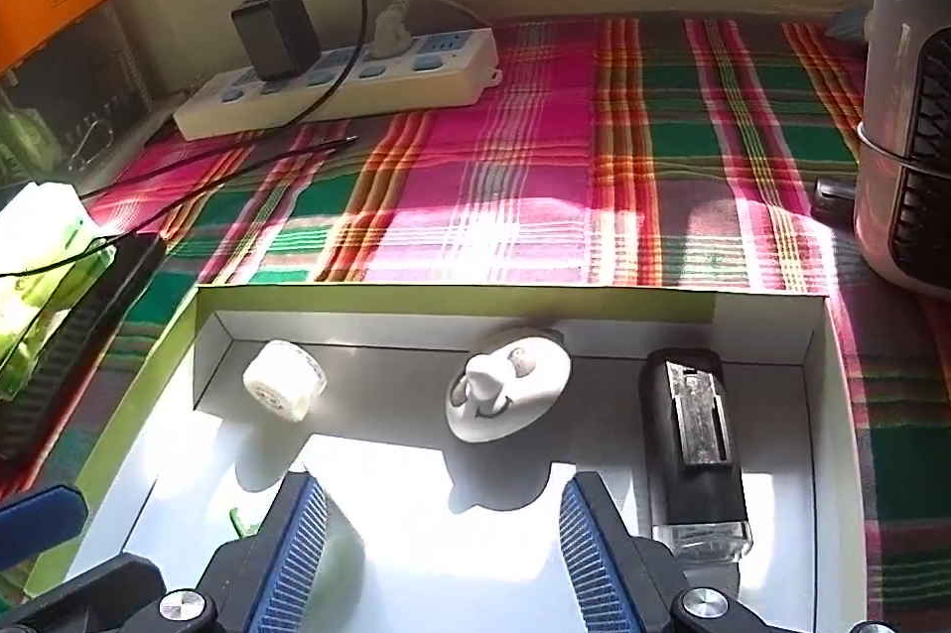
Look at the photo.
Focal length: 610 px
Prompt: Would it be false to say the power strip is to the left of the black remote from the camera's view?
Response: yes

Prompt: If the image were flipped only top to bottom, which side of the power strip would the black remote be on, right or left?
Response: left

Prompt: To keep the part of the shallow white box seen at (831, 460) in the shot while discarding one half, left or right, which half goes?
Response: left

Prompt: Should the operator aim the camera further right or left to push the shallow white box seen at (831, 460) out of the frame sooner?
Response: left

